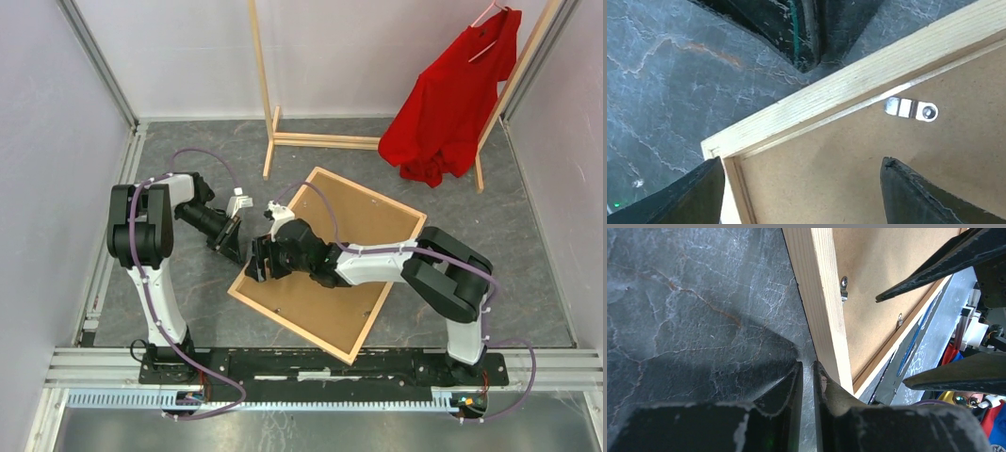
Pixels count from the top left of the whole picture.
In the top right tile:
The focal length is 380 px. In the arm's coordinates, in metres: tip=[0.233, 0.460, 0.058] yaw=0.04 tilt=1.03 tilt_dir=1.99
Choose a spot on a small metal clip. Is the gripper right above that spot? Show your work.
Small metal clip: pixel (908, 109)
Spot straight below the gripper: (842, 161)
Offset right in the picture ≈ 0.033 m
Offset up in the picture ≈ 0.024 m
Picture right, in the arm's axes = (cos(yaw), sin(yaw)) = (cos(0.04), sin(0.04)) = (0.999, 0.040)
Picture up, in the arm's axes = (-sin(yaw), cos(yaw)) = (-0.040, 0.999)
Move = offset right × picture right + offset up × picture up = 0.033 × (0.999, 0.040) + 0.024 × (-0.040, 0.999) = (0.032, 0.025) m
New position = tip + move = (0.233, 0.460) + (0.032, 0.025) = (0.265, 0.485) m
Length of the move = √(0.032² + 0.025²) = 0.041 m
Lined up (within 0.02 m)? 0.041 ≥ 0.02, so no
